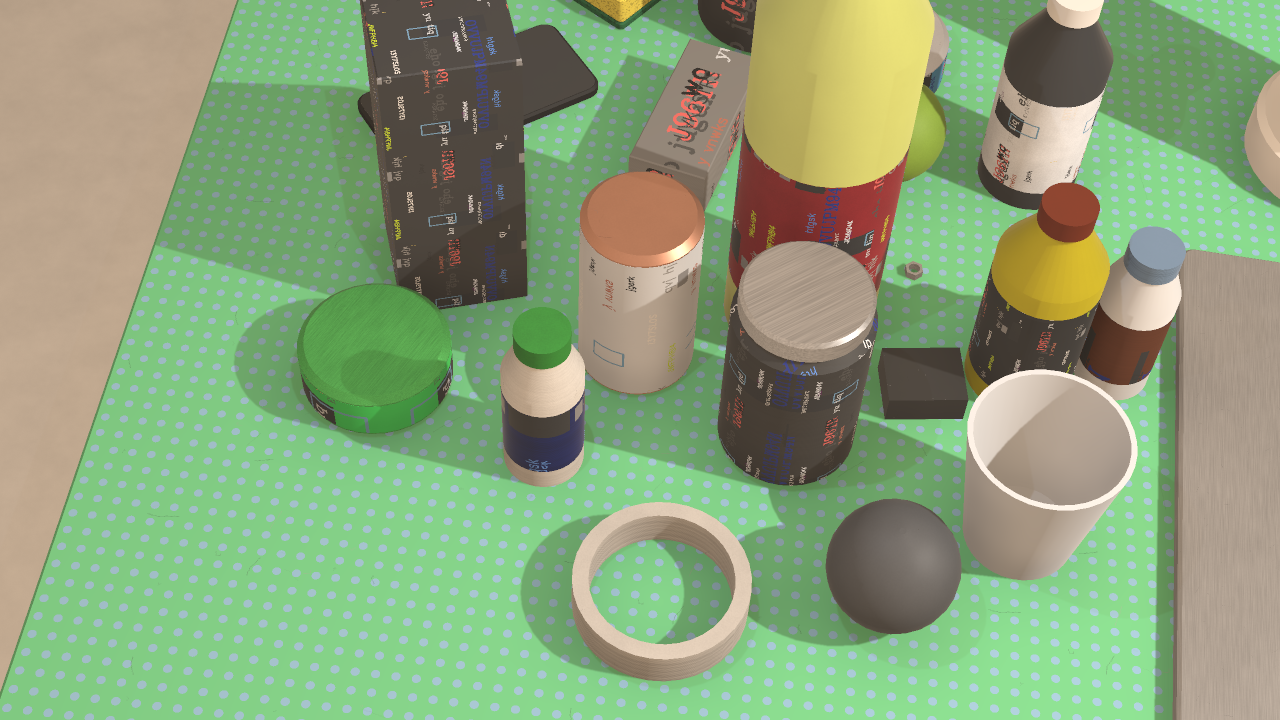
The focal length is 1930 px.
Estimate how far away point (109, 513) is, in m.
1.033
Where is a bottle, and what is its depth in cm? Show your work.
Pixel: (1040, 290)
Opposite edges: (988, 278), (1096, 309)
Size in pixels = √((1096 − 988)² + (309 − 278)²) = 112 px
True size ≈ 5.9 cm
Depth = focal length × true size ÷ size in pixels = 1930 × 5.9 ÷ 112 = 101.7 cm
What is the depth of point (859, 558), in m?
0.962
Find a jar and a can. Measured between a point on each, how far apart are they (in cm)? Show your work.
Jar: pixel (796, 362), depth ≈ 96.8 cm
Can: pixel (375, 358), depth ≈ 105.7 cm
Difference in the image plane ≈ 22.4 cm
Depth difference = 105.7 − 96.8 = 8.9 cm
Distance = √(difference in the image plane² + depth difference²) = √(22.4² + 8.9²) = 24.1 cm
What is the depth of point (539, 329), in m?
0.975
